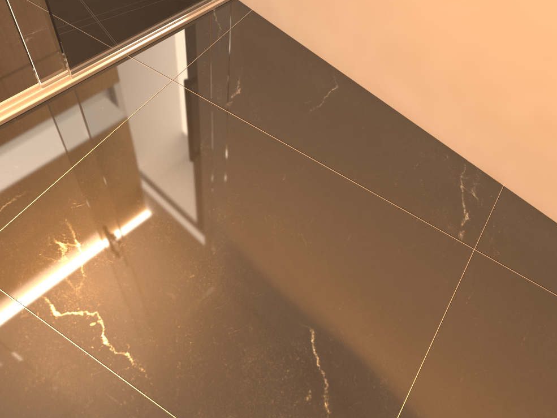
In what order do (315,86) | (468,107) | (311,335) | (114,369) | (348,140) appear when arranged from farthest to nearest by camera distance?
(315,86) → (348,140) → (468,107) → (311,335) → (114,369)

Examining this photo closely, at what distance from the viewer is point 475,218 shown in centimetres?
183

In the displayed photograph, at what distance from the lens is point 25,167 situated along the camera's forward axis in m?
1.74

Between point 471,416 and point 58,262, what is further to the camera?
point 58,262

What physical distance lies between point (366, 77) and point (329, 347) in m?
1.14

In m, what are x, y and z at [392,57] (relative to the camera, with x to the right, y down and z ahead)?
(0.44, -0.58, 1.93)

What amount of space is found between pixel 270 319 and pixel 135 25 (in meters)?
1.31

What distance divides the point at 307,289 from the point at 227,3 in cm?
146

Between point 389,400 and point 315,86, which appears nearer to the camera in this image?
point 389,400

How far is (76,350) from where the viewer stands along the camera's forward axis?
4.72 ft

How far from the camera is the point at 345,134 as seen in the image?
198cm

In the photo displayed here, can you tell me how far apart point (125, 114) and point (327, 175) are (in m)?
0.80

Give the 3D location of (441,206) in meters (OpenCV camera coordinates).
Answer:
(0.60, -0.01, 1.84)

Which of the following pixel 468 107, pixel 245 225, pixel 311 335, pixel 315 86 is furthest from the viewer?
pixel 315 86

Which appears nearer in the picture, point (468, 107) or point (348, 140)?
point (468, 107)

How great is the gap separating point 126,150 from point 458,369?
1.34m

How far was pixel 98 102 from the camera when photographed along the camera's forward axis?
1.94 meters

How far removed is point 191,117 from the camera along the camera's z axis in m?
1.94

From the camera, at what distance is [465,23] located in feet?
5.38

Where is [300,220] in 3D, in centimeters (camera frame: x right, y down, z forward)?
(8, 4, 175)

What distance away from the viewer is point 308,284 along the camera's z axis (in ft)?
5.32

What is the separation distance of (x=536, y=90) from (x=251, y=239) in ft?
3.42

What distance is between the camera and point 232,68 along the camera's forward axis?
2.11m
